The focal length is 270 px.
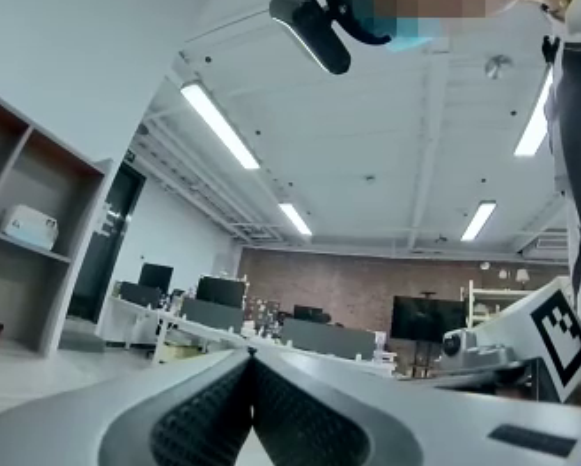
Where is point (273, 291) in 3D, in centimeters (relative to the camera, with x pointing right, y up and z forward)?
(-30.8, -112.5, 507.3)

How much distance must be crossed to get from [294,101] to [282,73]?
33.1cm

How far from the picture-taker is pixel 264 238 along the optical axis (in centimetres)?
528.5

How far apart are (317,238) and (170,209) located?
2697 mm

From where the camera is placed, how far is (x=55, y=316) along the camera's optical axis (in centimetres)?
53.2

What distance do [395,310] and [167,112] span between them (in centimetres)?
435.2

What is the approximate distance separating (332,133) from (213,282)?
2045mm

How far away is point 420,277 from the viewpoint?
457.4cm

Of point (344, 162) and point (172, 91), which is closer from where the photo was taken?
point (172, 91)

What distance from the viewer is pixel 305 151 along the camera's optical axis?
9.934 ft

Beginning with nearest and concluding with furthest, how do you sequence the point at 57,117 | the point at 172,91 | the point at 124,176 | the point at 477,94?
the point at 57,117 < the point at 477,94 < the point at 172,91 < the point at 124,176

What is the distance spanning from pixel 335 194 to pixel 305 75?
6.611ft

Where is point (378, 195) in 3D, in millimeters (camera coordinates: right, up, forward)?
(1234, 513, 3716)

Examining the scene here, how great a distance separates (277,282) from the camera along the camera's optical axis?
5.12 metres

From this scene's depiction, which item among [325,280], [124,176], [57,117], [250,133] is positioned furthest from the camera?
[325,280]

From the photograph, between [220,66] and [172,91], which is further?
[172,91]

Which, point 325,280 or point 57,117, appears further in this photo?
point 325,280

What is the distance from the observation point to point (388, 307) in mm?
4529

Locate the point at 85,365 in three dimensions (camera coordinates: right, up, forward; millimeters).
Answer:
(-2101, -1455, 2162)

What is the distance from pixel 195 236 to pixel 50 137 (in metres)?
4.22

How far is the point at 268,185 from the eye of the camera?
11.987ft

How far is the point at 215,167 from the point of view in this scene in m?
3.51

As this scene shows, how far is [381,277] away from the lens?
4727mm
